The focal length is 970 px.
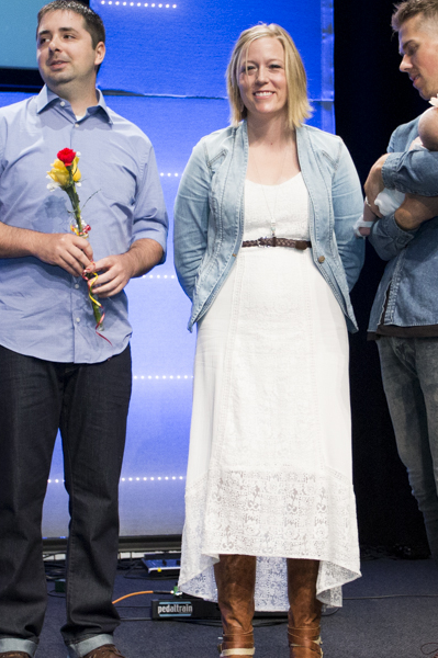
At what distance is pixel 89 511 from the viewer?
8.22 feet

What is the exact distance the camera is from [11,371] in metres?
2.47

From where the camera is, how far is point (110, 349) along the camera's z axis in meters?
2.54

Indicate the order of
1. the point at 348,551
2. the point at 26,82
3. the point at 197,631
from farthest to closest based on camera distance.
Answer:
the point at 26,82, the point at 197,631, the point at 348,551

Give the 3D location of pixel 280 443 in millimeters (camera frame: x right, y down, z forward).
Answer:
(153, 283, 2418)

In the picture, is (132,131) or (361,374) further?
(361,374)

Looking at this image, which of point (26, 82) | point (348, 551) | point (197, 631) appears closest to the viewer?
point (348, 551)

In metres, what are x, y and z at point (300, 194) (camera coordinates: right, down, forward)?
(0.21, -0.35, 2.49)

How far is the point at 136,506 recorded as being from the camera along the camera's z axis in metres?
4.20

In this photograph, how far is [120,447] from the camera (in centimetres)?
258

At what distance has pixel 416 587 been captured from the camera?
3594 millimetres

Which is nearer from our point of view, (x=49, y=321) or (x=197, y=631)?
(x=49, y=321)

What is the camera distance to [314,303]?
2454 mm

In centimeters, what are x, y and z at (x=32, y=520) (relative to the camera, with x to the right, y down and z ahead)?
(-47, 48, 249)

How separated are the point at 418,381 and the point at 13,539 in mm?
1083

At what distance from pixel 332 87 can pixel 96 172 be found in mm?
2038

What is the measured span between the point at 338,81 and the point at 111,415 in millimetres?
2352

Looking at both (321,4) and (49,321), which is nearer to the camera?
(49,321)

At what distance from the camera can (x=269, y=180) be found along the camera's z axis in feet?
8.28

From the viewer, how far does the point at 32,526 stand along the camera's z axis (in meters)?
2.49

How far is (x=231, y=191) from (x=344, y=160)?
35 cm

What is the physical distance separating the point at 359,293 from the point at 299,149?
179 cm

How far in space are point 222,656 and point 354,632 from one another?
67 cm
